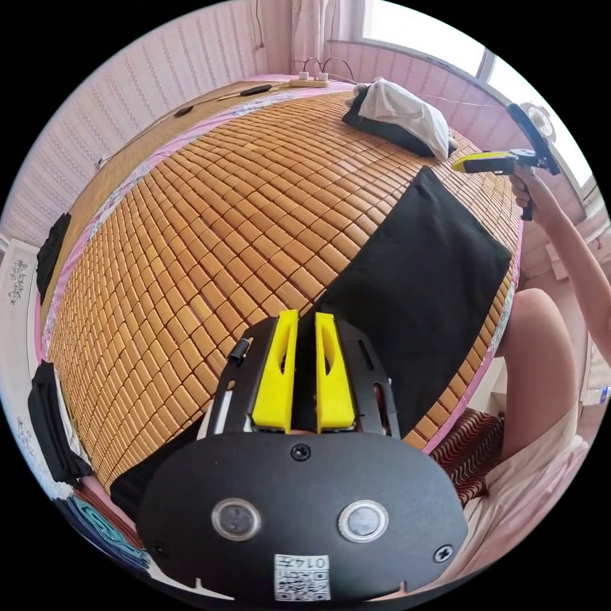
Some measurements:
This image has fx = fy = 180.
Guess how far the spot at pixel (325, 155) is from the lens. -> About 31.5 cm.
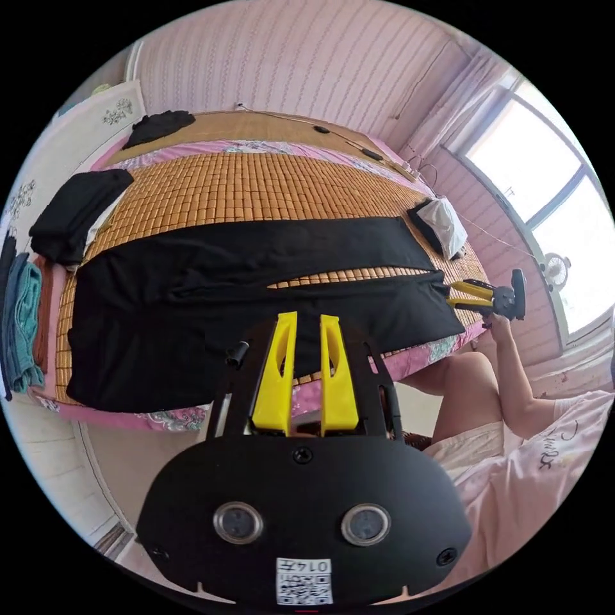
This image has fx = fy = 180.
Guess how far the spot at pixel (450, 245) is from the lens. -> About 67.5 cm.
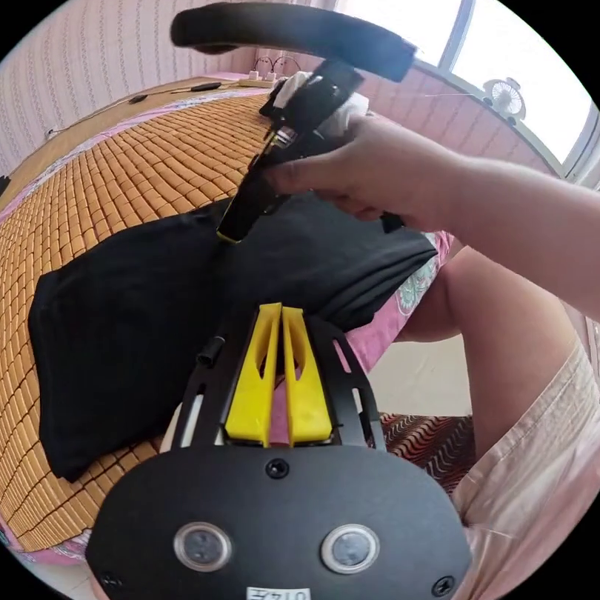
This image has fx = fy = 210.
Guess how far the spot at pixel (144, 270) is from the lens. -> About 22.0 cm.
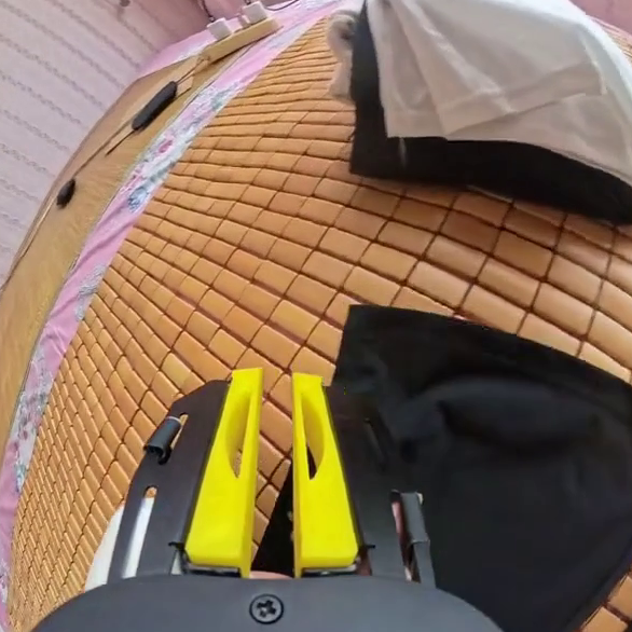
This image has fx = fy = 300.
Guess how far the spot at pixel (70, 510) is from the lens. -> About 33.5 cm.
